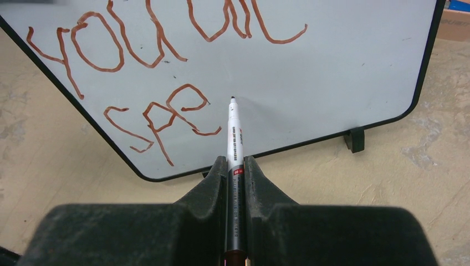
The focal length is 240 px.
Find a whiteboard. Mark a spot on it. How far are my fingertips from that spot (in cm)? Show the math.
Where the fingertips would meet: at (236, 161), depth ≈ 15.0 cm
Whiteboard: at (318, 62), depth ≈ 19.4 cm
Forward = object depth - fingertip depth = 19.4 - 15.0 = 4.4 cm
Right of the fingertips ≈ 6.6 cm
Down from the fingertips ≈ -7.6 cm
Distance = √(forward² + right² + down²) = √(4.4² + 6.6² + (-7.6)²) = 11.0 cm
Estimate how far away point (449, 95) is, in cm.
26.6
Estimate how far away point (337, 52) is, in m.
0.190
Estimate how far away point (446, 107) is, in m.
0.264
